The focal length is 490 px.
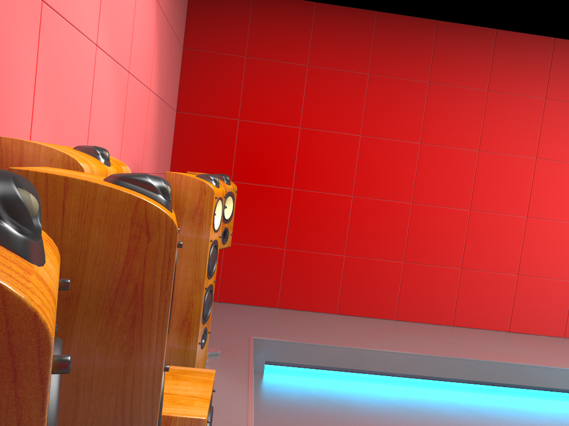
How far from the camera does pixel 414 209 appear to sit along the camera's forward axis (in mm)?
4097

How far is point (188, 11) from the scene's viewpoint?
3862 mm

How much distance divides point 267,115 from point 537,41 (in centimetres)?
230

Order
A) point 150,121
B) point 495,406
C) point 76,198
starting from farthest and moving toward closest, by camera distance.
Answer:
point 495,406 > point 150,121 > point 76,198

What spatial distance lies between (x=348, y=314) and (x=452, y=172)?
1.47m

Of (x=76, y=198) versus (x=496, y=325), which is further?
(x=496, y=325)

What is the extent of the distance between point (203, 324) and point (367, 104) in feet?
8.15

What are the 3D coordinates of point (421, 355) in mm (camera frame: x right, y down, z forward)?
(935, 977, 3363)

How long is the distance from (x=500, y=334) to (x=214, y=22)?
3.47 meters

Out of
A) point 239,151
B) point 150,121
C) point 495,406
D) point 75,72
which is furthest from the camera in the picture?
point 239,151

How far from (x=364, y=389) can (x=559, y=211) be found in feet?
7.71

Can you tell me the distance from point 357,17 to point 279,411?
9.83 ft

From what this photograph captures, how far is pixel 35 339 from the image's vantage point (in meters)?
0.22

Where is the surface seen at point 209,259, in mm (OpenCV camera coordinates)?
(-333, 208, 2182)

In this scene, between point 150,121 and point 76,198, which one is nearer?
point 76,198

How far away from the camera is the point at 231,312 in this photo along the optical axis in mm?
3820

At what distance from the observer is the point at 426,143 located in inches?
160

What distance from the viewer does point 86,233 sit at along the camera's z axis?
2.25 ft

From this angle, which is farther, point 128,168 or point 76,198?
point 128,168

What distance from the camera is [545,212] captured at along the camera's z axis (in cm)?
417

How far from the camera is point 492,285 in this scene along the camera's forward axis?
4191 mm

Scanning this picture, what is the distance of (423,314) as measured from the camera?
13.7ft

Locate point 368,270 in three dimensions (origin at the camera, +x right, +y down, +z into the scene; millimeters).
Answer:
(698, 480, 4113)
